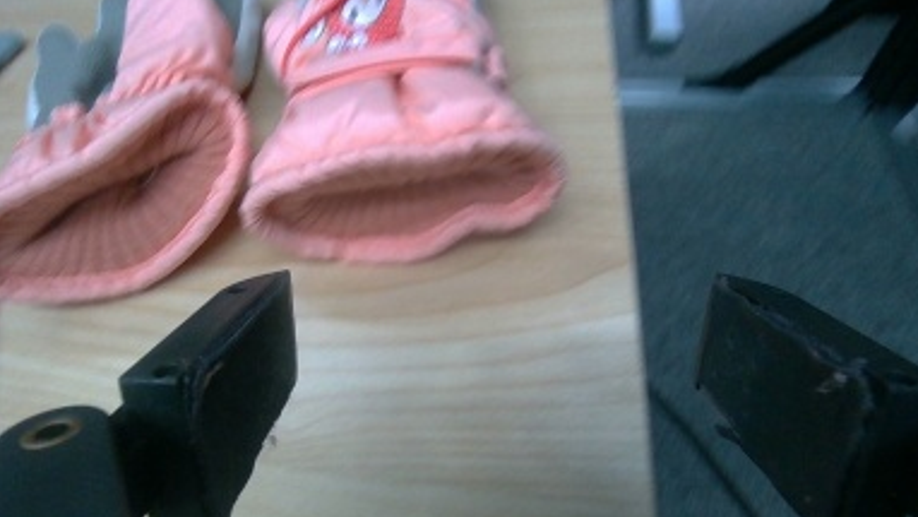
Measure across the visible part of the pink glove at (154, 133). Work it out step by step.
Real size ≈ 12.6 cm
Edge pixels: (33, 299), (229, 32)
Size in the image = √((229 − 33)² + (299 − 32)²) = 331 px
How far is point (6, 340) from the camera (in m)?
0.181
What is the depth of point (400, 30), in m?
0.193
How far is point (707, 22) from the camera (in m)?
1.304
